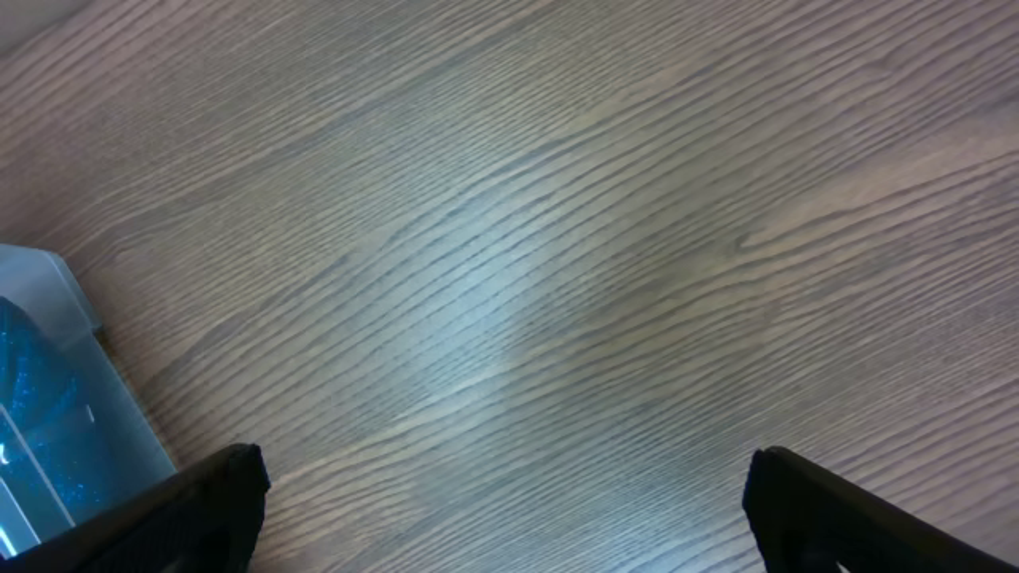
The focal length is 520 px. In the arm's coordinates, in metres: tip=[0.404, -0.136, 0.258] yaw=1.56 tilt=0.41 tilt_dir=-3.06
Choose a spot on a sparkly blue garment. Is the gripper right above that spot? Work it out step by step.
Sparkly blue garment: pixel (43, 400)
Going straight down, the gripper lands at: (522, 326)
Offset right in the image ≈ -0.297 m
Offset up in the image ≈ -0.041 m
Image right, in the arm's axes = (cos(yaw), sin(yaw)) = (cos(1.56), sin(1.56)) = (0.011, 1.000)
Image up, in the arm's axes = (-sin(yaw), cos(yaw)) = (-1.000, 0.011)
Move = offset right × image right + offset up × image up = -0.297 × (0.011, 1.000) + (-0.041) × (-1.000, 0.011) = (0.038, -0.297) m
Goal = tip + move = (0.404, -0.136) + (0.038, -0.297) = (0.442, -0.433) m
Distance to move = √(0.038² + (-0.297)²) = 0.299 m
Lined up (within 0.02 m)? 0.299 ≥ 0.02, so no
